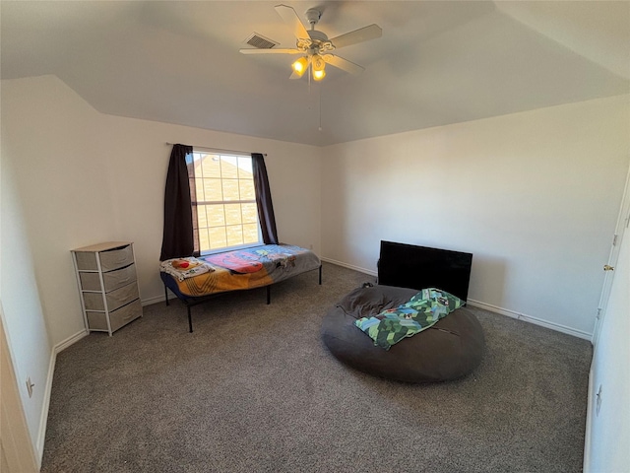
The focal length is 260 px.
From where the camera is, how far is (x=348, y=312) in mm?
2633

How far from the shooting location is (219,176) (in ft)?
12.9

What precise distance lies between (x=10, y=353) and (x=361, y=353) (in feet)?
6.83

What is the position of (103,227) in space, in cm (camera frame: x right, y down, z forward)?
(-234, -10, 287)

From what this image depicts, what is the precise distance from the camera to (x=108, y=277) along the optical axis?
258 cm

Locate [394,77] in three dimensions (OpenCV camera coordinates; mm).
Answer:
(807, -1619, 2643)

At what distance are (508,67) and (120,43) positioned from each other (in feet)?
10.6

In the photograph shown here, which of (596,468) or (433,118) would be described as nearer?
(596,468)

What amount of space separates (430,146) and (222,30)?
2.73m

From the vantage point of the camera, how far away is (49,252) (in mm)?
2336

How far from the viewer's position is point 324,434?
158cm

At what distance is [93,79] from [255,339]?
9.41 feet

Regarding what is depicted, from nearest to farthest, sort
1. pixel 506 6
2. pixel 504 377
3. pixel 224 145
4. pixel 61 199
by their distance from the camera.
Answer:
1. pixel 506 6
2. pixel 504 377
3. pixel 61 199
4. pixel 224 145

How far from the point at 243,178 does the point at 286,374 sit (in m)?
3.07

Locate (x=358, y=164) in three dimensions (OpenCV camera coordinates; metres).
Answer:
(0.74, -1.23, 4.41)

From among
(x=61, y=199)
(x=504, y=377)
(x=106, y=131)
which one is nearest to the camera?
(x=504, y=377)

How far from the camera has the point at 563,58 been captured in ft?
6.63

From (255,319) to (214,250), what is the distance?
4.88 feet

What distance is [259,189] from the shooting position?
421cm

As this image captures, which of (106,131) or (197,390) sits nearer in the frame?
(197,390)

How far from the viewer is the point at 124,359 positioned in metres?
2.27

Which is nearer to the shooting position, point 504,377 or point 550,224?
point 504,377

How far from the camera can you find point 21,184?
211 cm
